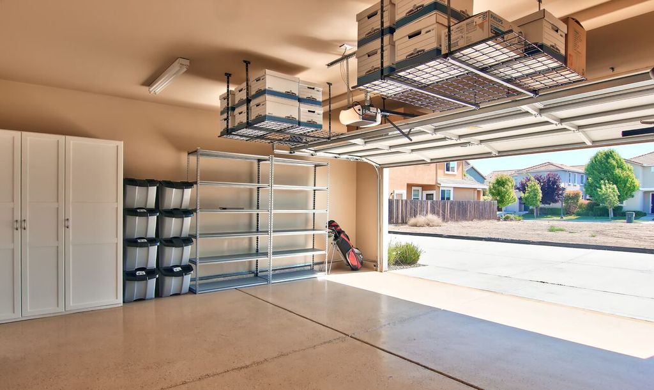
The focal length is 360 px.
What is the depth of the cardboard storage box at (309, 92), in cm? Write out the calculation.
Opposite edges: (310, 82), (310, 104)
Actual size ≈ 27.7 cm
Size in pixels = 104 - 82 = 22 px
Distance = focal length · actual size / size in pixels = 360 · 27.7 / 22 = 453.3 cm
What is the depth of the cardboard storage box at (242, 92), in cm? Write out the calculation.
Opposite edges: (242, 83), (240, 104)
Actual size ≈ 27.0 cm
Size in pixels = √((242 - 240)² + (104 - 83)²) = 21 px
Distance = focal length · actual size / size in pixels = 360 · 27.0 / 21 = 462.9 cm
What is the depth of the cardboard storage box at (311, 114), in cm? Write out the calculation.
Opposite edges: (311, 104), (311, 127)
Actual size ≈ 29.2 cm
Size in pixels = 127 - 104 = 23 px
Distance = focal length · actual size / size in pixels = 360 · 29.2 / 23 = 457.0 cm
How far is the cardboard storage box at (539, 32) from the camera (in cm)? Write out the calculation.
Opposite edges: (515, 19), (564, 54)
Actual size ≈ 39.0 cm
Size in pixels = √((564 - 515)² + (54 - 19)²) = 60 px
Distance = focal length · actual size / size in pixels = 360 · 39.0 / 60 = 234.0 cm
